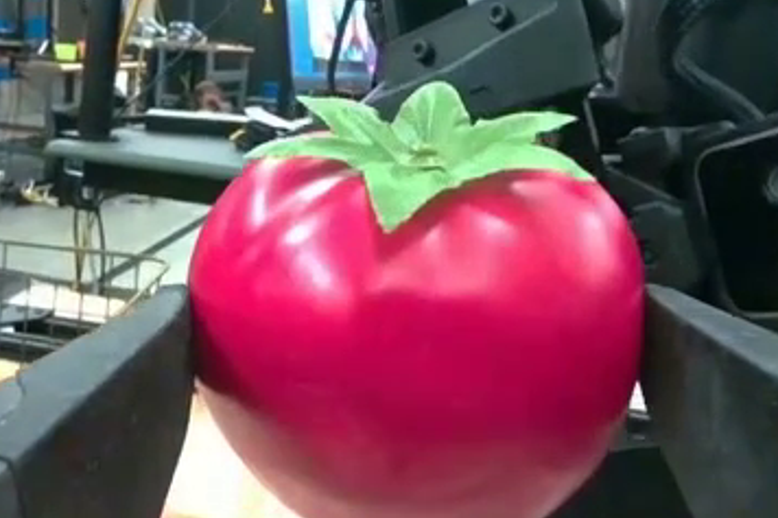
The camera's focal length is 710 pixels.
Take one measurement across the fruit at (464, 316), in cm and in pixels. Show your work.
Real size ≈ 6.2 cm
Endpoints: (195, 316), (641, 316)
Size in the image = 641 - 195 = 446 px
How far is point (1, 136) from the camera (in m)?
4.757
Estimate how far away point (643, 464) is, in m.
0.150
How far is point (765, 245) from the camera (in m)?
0.164
